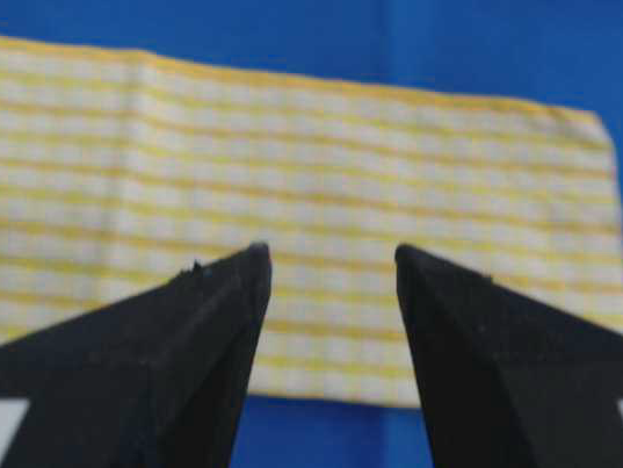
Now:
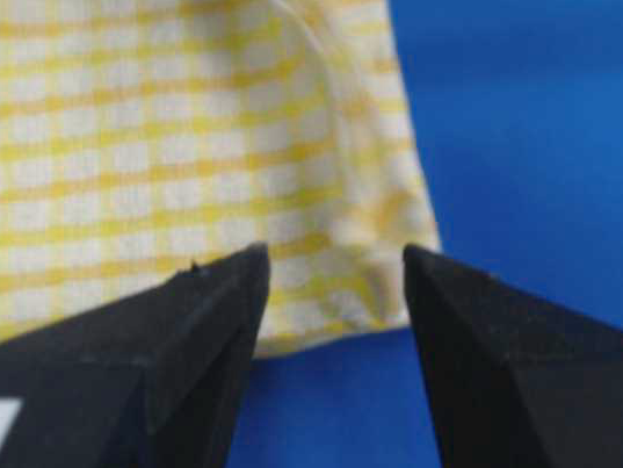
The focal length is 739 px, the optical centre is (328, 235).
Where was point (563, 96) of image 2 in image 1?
out of view
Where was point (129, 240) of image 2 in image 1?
[336, 314]
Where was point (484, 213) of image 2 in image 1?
hidden
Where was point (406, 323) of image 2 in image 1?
hidden
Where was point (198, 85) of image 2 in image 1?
[401, 209]
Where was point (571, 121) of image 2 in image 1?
out of view
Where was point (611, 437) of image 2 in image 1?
on the gripper
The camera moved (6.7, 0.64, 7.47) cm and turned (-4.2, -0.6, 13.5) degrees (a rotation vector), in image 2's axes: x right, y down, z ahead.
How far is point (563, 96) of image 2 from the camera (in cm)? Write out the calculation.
Match in image 1: out of view, so can't triangulate
Depth by eye ≈ 23.6 cm
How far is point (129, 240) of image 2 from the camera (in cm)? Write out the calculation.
Match in image 1: (336, 314)
Lens distortion: small
Corrected for the turn = (336, 314) rotated by (4.2, 0.6, -13.5) degrees = (355, 255)
Shift in x = 355 − 129 = 226 px
Pixels from centre = 355 − 328 = 27 px
Depth = (focal length × move right − pixels from centre × move ahead) ÷ shift = (739 × 6.7 − 27 × 7.47) ÷ 226 = (4951.3 − 201.69) ÷ 226 = 4749.61 ÷ 226 = 21.0 cm
